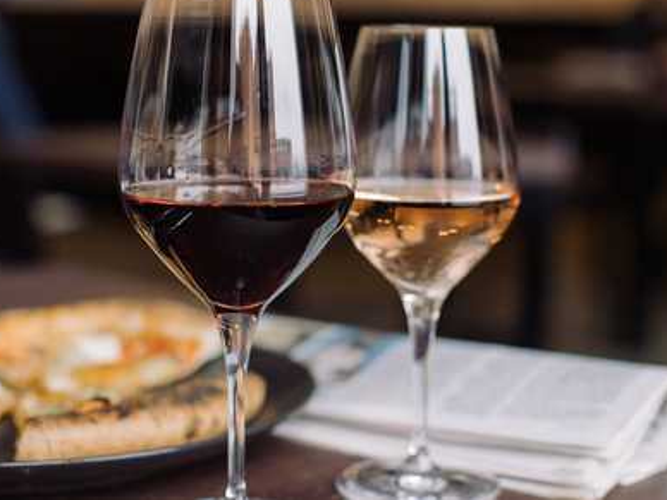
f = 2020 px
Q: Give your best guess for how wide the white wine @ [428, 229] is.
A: 3 in
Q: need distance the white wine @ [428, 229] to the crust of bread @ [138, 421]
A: 6 in
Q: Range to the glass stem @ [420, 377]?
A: 37 in
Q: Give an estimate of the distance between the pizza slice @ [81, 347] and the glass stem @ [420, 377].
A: 8 in
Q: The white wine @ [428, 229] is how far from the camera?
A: 37 in
